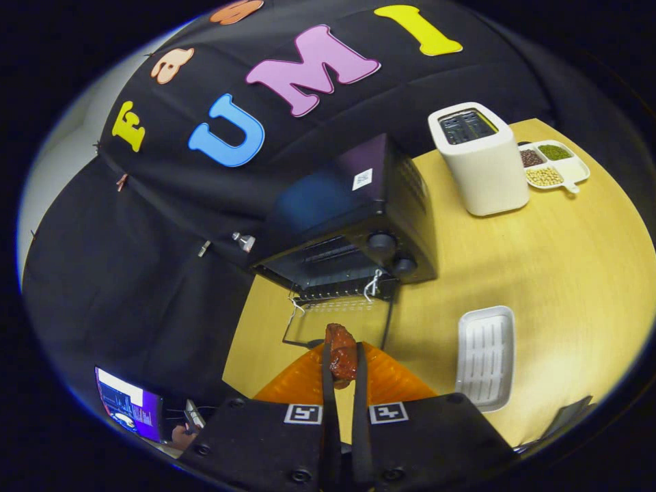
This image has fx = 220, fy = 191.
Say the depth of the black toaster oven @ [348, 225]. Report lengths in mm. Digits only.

274

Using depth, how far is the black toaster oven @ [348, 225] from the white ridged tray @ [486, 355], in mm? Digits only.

276

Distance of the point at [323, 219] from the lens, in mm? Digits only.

319

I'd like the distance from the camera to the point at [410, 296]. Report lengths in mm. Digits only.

363

